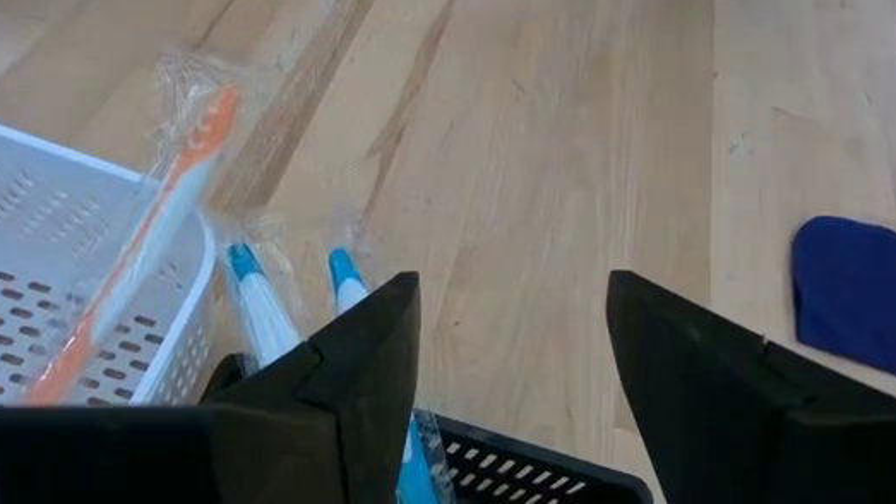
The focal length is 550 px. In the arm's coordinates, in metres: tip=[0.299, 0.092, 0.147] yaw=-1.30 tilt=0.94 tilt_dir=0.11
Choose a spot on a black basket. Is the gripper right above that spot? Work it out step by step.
Black basket: at (507, 470)
Where the gripper would land: (409, 427)
Error right in the picture ≈ 0.032 m
Error up in the picture ≈ -0.019 m
Picture right, in the arm's axes = (cos(yaw), sin(yaw)) = (cos(-1.30), sin(-1.30)) = (0.267, -0.964)
Picture up, in the arm's axes = (-sin(yaw), cos(yaw)) = (0.964, 0.267)
Move = error right × picture right + error up × picture up = 0.032 × (0.267, -0.964) + (-0.019) × (0.964, 0.267) = (-0.010, -0.036) m
New position = tip + move = (0.299, 0.092) + (-0.010, -0.036) = (0.289, 0.056) m
Length of the move = √((-0.010)² + (-0.036)²) = 0.037 m
Lined up (within 0.02 m)? 0.037 ≥ 0.02, so no
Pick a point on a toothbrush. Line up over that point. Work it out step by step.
Toothbrush: at (175, 201)
Where the gripper would land: (409, 427)
Error right in the picture ≈ -0.083 m
Error up in the picture ≈ 0.041 m
Picture right, in the arm's axes = (cos(yaw), sin(yaw)) = (cos(-1.30), sin(-1.30)) = (0.267, -0.964)
Picture up, in the arm's axes = (-sin(yaw), cos(yaw)) = (0.964, 0.267)
Move = error right × picture right + error up × picture up = -0.083 × (0.267, -0.964) + 0.041 × (0.964, 0.267) = (0.017, 0.091) m
New position = tip + move = (0.299, 0.092) + (0.017, 0.091) = (0.316, 0.183) m
Length of the move = √(0.017² + 0.091²) = 0.093 m
Lined up before moving (within 0.02 m)? 0.093 ≥ 0.02, so no
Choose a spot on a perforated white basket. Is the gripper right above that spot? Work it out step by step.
Perforated white basket: at (12, 196)
Where the gripper would land: (409, 427)
Error right in the picture ≈ -0.147 m
Error up in the picture ≈ 0.057 m
Picture right, in the arm's axes = (cos(yaw), sin(yaw)) = (cos(-1.30), sin(-1.30)) = (0.267, -0.964)
Picture up, in the arm's axes = (-sin(yaw), cos(yaw)) = (0.964, 0.267)
Move = error right × picture right + error up × picture up = -0.147 × (0.267, -0.964) + 0.057 × (0.964, 0.267) = (0.016, 0.157) m
New position = tip + move = (0.299, 0.092) + (0.016, 0.157) = (0.315, 0.249) m
Length of the move = √(0.016² + 0.157²) = 0.158 m
Lined up (within 0.02 m)? 0.158 ≥ 0.02, so no
